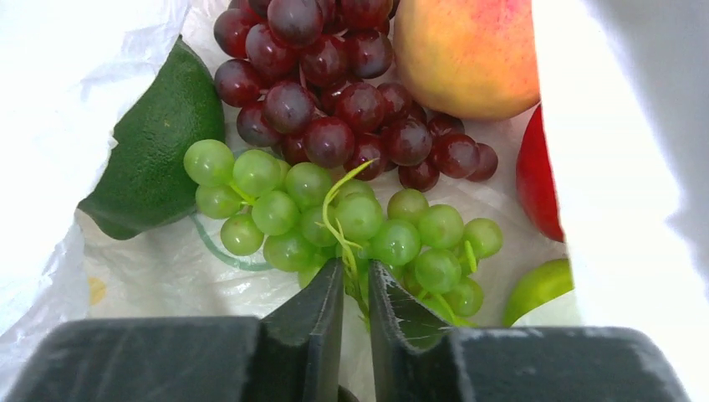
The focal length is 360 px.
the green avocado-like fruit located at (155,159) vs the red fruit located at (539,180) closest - the green avocado-like fruit
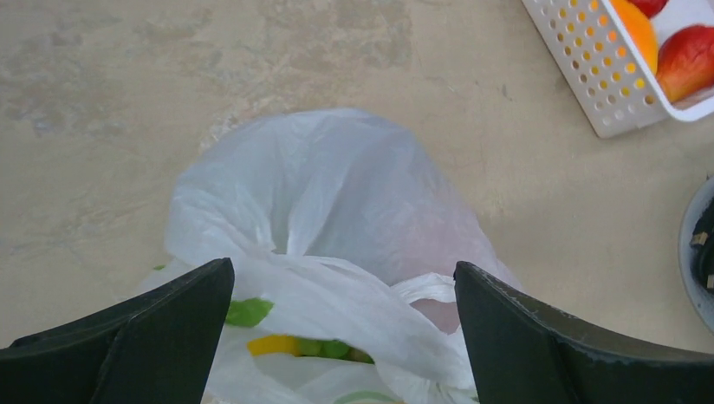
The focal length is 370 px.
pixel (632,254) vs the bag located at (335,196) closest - the bag located at (335,196)
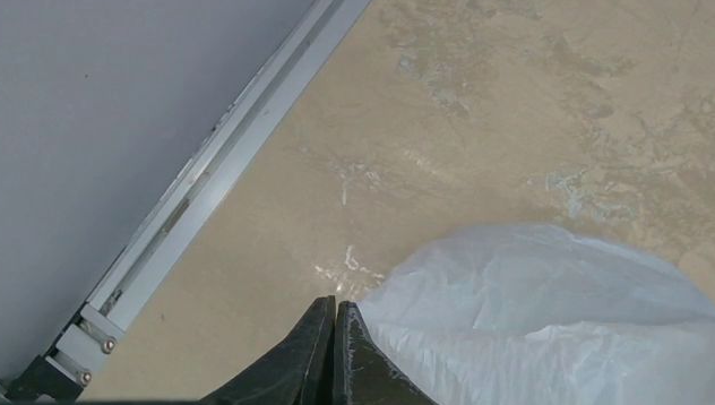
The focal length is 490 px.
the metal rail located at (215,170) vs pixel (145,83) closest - pixel (145,83)
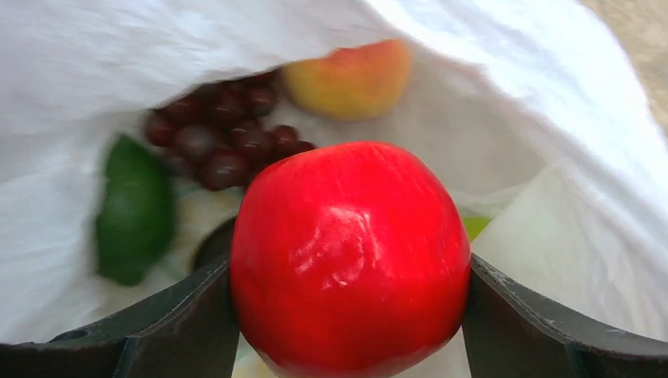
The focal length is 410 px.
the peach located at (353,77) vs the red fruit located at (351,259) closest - the red fruit
